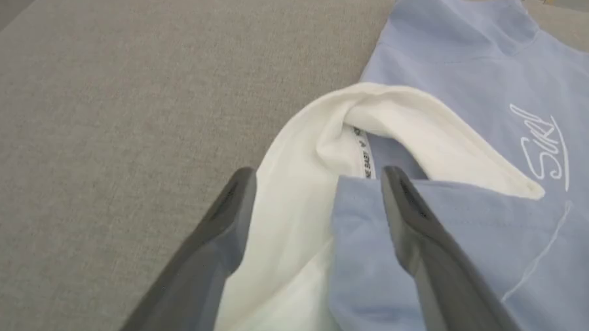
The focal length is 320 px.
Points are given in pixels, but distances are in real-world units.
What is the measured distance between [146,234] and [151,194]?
2.4 cm

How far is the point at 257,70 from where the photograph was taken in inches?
9.69

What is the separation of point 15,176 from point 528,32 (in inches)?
15.95

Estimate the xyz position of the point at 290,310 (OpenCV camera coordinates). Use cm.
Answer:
(-0.2, 7.0, 15.6)

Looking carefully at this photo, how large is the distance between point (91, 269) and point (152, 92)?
126 millimetres

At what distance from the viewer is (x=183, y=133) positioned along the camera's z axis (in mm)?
215

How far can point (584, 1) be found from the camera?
2.868ft

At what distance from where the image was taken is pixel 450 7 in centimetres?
25.9

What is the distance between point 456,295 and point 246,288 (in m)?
0.124

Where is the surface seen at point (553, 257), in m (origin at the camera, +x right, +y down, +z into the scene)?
(0.138, 0.049, 0.163)

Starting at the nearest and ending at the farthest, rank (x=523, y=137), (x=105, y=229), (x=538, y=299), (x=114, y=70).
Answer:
(x=538, y=299)
(x=105, y=229)
(x=523, y=137)
(x=114, y=70)

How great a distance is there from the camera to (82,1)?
311 millimetres

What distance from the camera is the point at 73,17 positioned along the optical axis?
0.294m

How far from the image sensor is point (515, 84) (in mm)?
241

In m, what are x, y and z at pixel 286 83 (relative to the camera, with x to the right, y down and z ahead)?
(-0.006, -0.062, 0.239)

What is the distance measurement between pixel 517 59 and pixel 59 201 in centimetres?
35.1

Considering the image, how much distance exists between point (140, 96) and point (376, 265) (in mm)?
197

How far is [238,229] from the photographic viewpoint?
0.088 metres

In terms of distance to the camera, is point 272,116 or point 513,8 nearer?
point 272,116

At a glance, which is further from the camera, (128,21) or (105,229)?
(128,21)

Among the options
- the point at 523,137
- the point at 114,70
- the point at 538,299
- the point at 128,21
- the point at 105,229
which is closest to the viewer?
the point at 538,299

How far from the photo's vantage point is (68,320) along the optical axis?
6.33 inches
